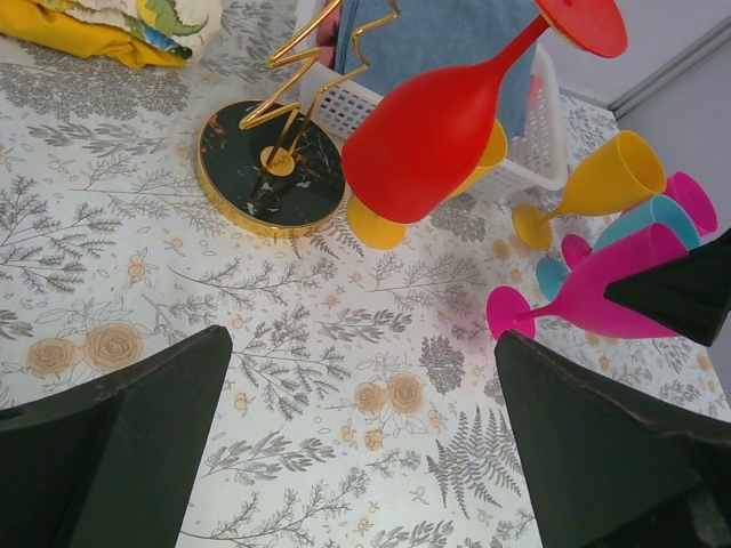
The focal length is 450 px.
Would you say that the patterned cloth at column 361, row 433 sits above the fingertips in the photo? no
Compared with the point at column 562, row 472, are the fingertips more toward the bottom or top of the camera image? top
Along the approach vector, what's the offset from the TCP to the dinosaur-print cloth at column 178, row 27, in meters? about 0.374 m
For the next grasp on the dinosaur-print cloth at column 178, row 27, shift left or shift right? left
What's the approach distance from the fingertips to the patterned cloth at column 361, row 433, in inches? about 2.8 in
